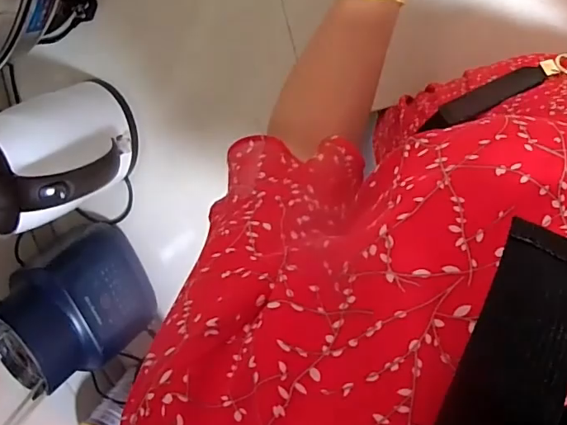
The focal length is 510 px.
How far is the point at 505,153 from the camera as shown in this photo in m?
0.19

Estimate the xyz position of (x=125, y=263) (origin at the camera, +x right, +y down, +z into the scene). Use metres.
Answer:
(-0.255, 0.086, 0.783)

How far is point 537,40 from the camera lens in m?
0.47

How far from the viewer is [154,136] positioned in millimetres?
720

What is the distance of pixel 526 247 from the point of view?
0.15m

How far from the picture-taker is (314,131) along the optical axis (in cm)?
36.6

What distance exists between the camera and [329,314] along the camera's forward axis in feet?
0.62

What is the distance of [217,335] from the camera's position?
0.655ft

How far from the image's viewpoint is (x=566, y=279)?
14.3 centimetres

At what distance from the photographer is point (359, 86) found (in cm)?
36.9
